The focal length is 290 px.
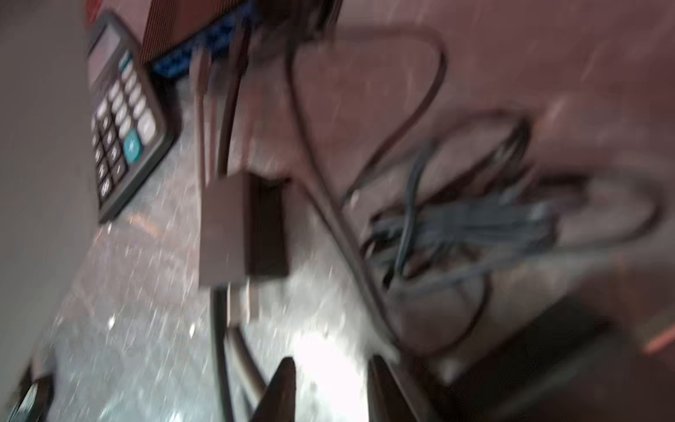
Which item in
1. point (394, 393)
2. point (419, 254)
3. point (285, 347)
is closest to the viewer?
point (394, 393)

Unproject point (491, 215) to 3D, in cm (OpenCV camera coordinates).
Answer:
(5.1, 0.1, 10.0)

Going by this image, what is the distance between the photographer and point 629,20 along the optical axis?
0.301 feet

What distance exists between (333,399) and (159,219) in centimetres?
17.3

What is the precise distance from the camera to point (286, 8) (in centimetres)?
17.4

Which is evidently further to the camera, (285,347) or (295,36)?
(295,36)

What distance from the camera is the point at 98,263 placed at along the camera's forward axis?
0.819 ft

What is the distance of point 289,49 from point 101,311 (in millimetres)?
240

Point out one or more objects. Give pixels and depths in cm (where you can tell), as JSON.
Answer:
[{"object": "bundled cable", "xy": [478, 226]}, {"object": "black power adapter", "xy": [244, 229], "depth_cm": 12.6}]

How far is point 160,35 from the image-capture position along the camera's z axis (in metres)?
0.215

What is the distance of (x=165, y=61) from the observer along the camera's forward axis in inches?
8.52

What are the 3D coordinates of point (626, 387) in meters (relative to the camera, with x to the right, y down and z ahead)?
(0.073, 0.042, 0.077)

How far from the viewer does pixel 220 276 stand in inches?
5.05

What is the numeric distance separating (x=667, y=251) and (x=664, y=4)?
6.8cm

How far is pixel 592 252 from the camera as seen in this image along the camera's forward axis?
0.281ft

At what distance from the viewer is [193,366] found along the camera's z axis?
0.161m

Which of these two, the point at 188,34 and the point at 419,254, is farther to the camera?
the point at 188,34

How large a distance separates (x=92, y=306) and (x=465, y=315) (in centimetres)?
29.0
